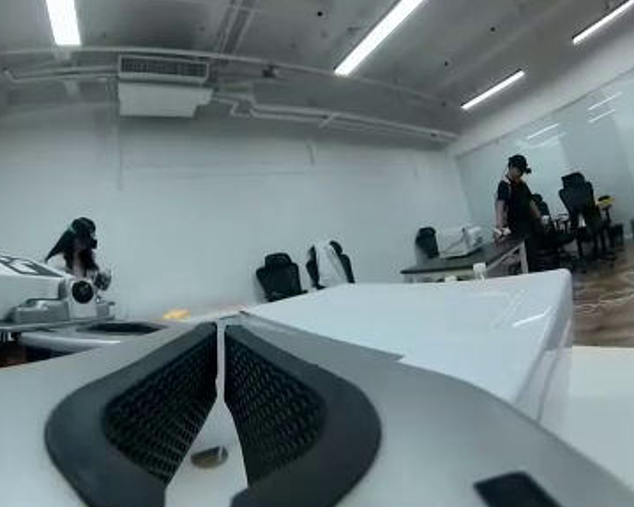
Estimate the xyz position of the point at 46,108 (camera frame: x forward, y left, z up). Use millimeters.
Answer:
(1592, 2845, 1491)

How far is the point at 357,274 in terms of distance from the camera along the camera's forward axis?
377.7 centimetres

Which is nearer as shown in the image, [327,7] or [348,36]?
[327,7]

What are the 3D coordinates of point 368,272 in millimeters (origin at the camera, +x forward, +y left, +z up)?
(3890, -701, -270)

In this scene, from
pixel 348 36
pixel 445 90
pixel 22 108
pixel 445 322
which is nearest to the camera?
pixel 445 322

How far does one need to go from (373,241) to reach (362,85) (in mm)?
2305

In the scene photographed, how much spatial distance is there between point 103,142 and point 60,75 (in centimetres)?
85.5

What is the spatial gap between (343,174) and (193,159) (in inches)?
83.70

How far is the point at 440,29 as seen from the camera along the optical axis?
2925mm

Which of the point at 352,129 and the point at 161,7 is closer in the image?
the point at 161,7

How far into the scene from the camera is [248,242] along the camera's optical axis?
2928mm

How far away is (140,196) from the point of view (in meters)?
2.264

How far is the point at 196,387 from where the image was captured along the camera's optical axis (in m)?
0.098

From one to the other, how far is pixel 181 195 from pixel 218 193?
1.393ft

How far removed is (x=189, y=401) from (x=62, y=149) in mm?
3192

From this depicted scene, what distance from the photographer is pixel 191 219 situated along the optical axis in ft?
8.434

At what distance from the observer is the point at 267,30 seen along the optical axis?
2.273m

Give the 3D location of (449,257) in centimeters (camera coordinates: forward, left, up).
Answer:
(280.5, -133.8, -6.9)

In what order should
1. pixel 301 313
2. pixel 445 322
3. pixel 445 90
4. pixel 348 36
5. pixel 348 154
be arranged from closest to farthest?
pixel 445 322
pixel 301 313
pixel 348 36
pixel 348 154
pixel 445 90

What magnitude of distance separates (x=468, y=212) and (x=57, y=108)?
7.257 m

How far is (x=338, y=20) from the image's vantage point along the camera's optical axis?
7.934 feet

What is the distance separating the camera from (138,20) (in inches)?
55.84
